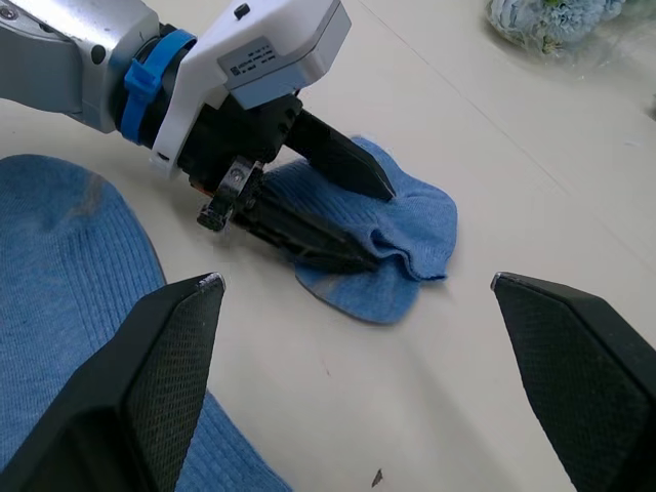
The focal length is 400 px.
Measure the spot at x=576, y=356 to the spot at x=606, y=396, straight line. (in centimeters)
0.8 cm.
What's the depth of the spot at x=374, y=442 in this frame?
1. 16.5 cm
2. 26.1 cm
1. 16.5 cm
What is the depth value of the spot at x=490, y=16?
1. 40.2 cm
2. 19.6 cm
1. 40.2 cm
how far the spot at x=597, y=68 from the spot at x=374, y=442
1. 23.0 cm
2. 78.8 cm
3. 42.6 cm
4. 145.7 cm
3. 42.6 cm
